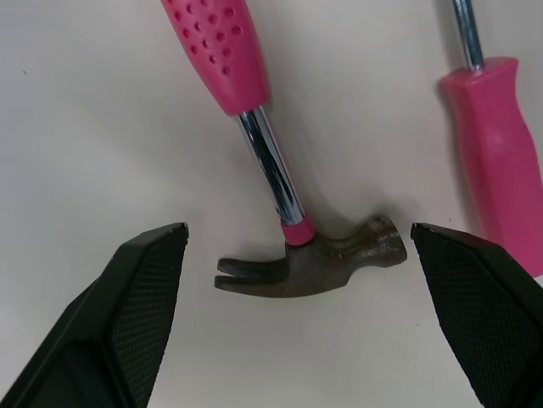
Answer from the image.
[request] Work out which of the spot at pixel [145, 251] and the spot at pixel [166, 113] is closer to the camera.
[reply] the spot at pixel [145, 251]
[request] How far is the hammer at pixel [305, 260] from me, looking through this camera?
[reply] around 120 mm
[request] The hammer at pixel [305, 260] from the spot at pixel [347, 257], distance?
[reply] around 15 mm
[request] How far away from the viewer does the spot at pixel [254, 278] sit?
[reply] around 127 mm
